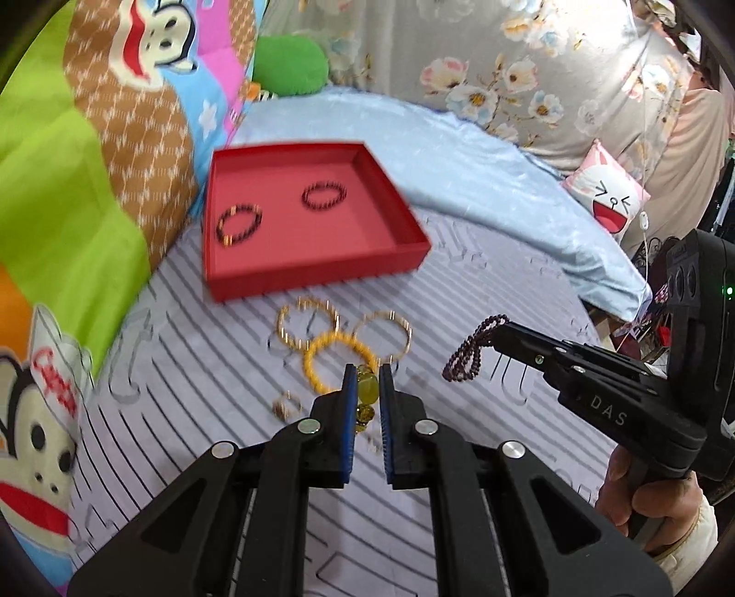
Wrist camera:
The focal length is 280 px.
Which of the spot at x=158, y=439 and the spot at x=191, y=183 is the camera farther from?

Looks like the spot at x=191, y=183.

Which of the spot at x=199, y=150 and the spot at x=492, y=224 is the camera farther from?

Looks like the spot at x=492, y=224.

Which of the spot at x=369, y=481 and the spot at x=442, y=284 is the camera farther from?

Looks like the spot at x=442, y=284.

